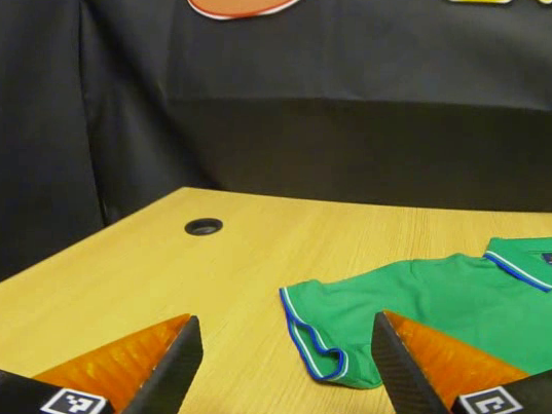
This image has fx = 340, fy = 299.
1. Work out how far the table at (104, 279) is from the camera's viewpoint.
33.5cm from the camera.
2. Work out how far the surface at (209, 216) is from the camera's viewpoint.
47.7cm from the camera.
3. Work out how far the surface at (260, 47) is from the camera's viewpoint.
42.9cm from the camera.
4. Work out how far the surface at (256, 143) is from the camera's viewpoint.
50.4cm from the camera.
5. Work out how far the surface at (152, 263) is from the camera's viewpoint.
36.7cm from the camera.
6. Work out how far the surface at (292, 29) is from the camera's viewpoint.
39.8cm from the camera.
